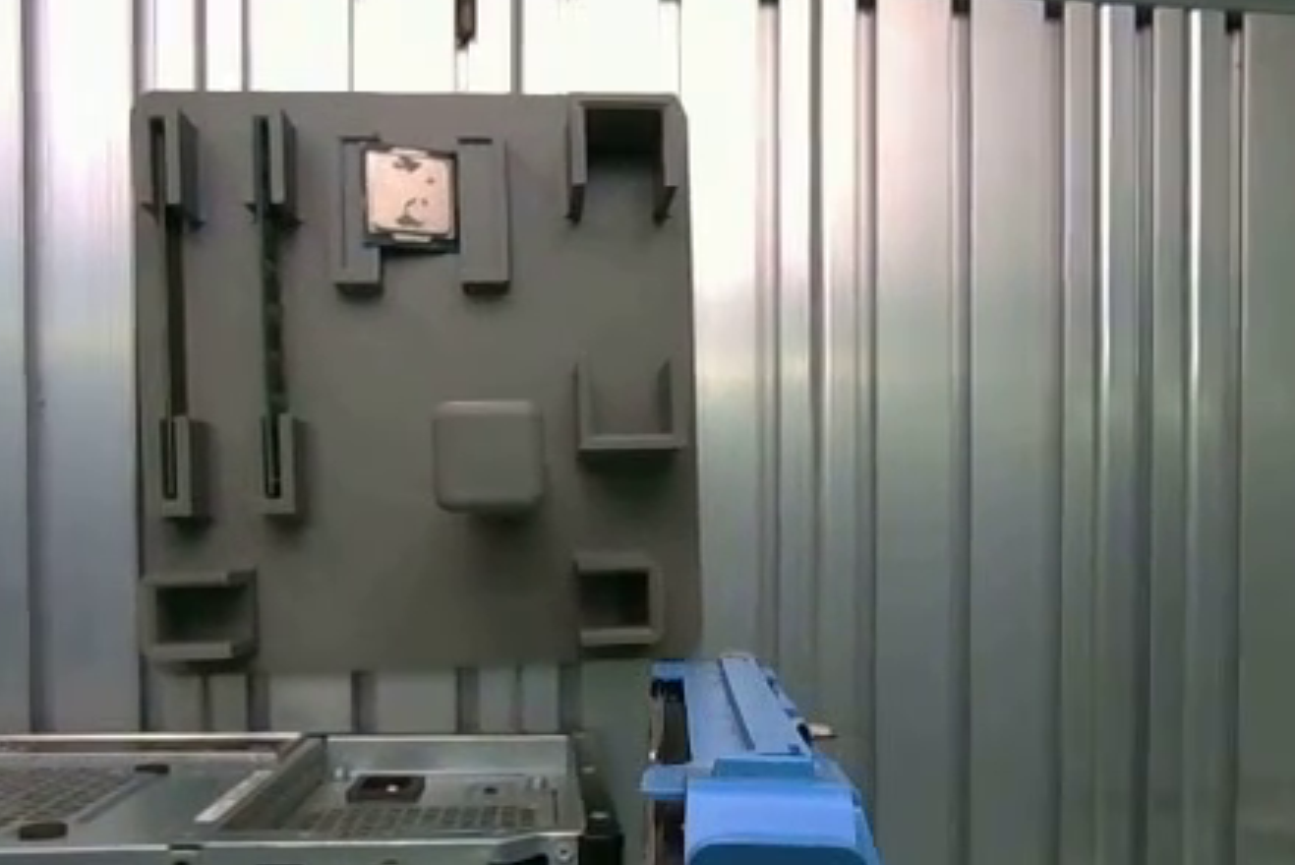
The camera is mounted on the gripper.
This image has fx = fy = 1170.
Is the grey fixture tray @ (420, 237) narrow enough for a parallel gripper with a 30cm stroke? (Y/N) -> Y.
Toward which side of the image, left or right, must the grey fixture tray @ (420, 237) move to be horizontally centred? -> Right.
